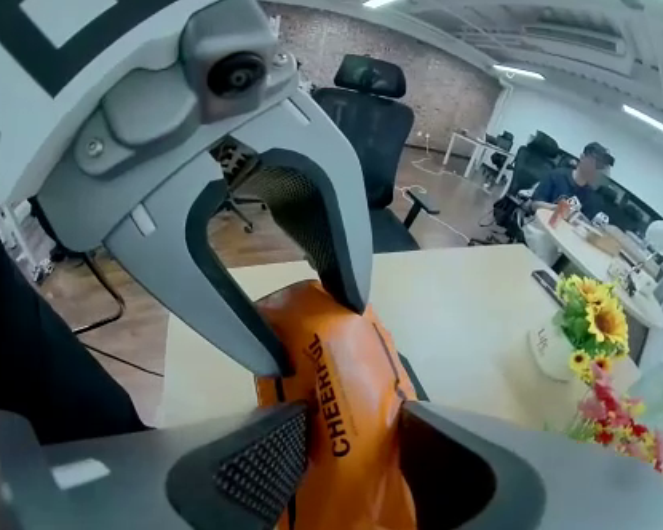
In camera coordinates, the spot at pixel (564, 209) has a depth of 90.8 cm.
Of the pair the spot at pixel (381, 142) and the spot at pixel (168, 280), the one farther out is the spot at pixel (381, 142).
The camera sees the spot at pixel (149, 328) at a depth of 111.4 cm.
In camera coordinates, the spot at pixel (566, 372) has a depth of 28.2 cm.
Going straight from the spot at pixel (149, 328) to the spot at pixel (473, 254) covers 150.1 cm.
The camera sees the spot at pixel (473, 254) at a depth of 58.1 cm.
